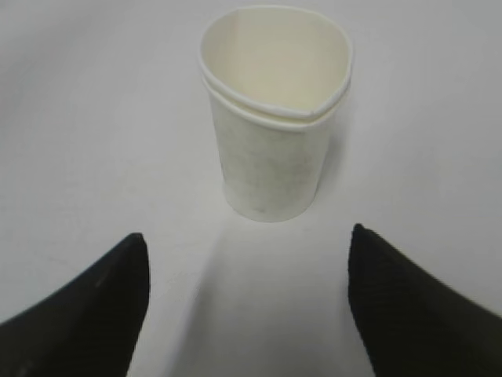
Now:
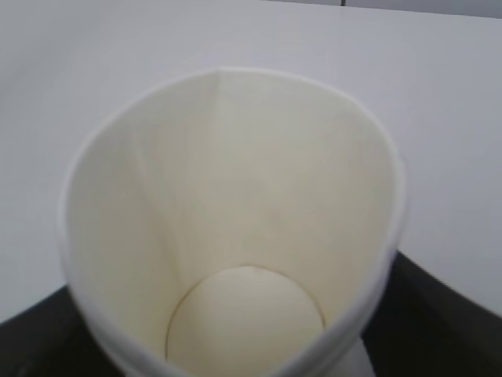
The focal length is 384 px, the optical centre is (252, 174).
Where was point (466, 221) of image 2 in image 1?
[420, 113]
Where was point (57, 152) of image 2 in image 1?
[140, 67]
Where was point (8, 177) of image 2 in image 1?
[109, 81]
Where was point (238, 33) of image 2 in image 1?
out of view
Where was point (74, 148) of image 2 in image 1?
[152, 65]
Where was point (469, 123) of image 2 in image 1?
[435, 56]
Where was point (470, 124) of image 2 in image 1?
[436, 56]
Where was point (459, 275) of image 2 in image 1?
[410, 141]
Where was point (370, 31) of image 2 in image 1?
out of view
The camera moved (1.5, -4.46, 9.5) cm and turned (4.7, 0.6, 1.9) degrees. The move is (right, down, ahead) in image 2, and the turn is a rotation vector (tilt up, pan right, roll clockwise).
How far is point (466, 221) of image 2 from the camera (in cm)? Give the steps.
In image 1: (420, 113)
Lens distortion: small
With the camera's turn undone = (420, 113) rotated by (-4.7, -0.6, -1.9) degrees = (412, 140)
Parallax in y = 140 - 221 = -81 px
Pixels from centre = 140 - 174 = -34 px
Depth = (focal length × move down - pixels from centre × move ahead) / parallax = (384 × (-4.46) - (-34) × 9.5) / (-81) = (-1712.64 - (-323)) / (-81) = -1389.64 / (-81) = 17.2 cm
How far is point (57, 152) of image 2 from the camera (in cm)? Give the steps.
In image 1: (140, 67)
Lens distortion: small
With the camera's turn undone = (140, 67) rotated by (-4.7, -0.6, -1.9) degrees = (135, 104)
Parallax in x = 135 - 57 = 78 px
Pixels from centre = 135 - 252 = -117 px
Depth = (focal length × move right - pixels from centre × move ahead) / parallax = (384 × 1.5 - (-117) × 9.5) / 78 = (576 - (-1111.5)) / 78 = 1687.5 / 78 = 21.6 cm
